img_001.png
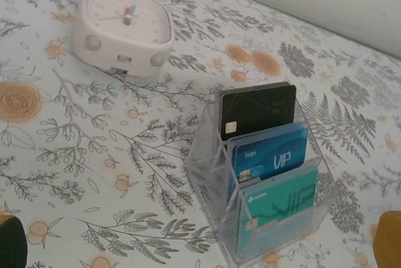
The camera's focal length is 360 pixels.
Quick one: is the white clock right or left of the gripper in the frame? left
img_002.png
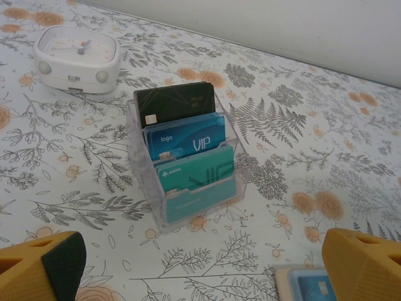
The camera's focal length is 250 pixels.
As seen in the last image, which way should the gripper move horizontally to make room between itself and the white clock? right
